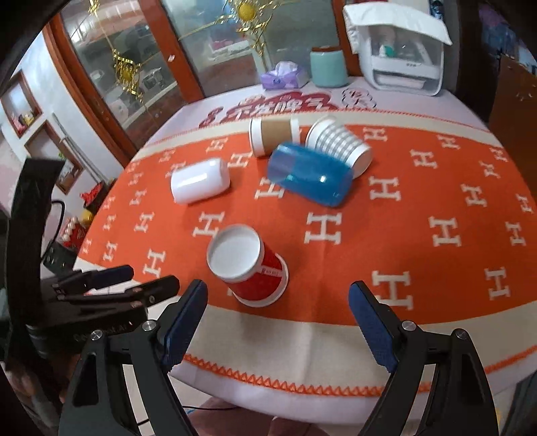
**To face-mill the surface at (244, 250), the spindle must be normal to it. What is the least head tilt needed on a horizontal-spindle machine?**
85 deg.

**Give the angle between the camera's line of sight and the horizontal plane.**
51 deg.

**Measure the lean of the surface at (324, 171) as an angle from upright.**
70 deg.

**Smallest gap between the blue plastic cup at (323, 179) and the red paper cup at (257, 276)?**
9 cm.

